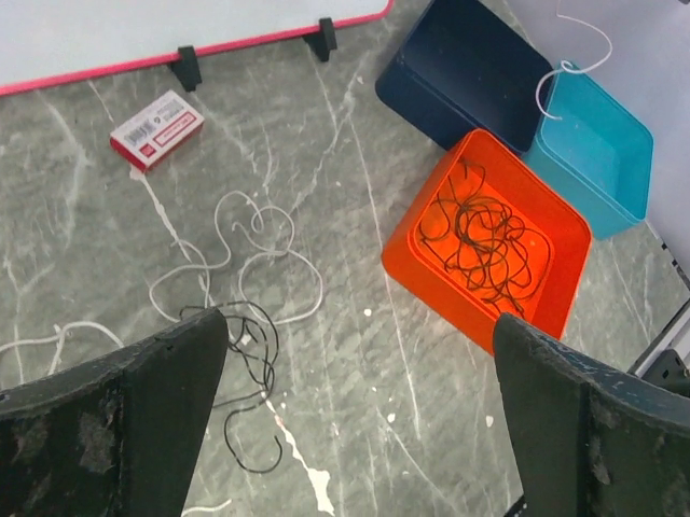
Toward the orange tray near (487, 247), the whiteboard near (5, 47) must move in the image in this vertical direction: down.
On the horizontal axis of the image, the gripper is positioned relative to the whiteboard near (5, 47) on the right.
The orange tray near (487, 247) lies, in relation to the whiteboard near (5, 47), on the right side of it in the image.
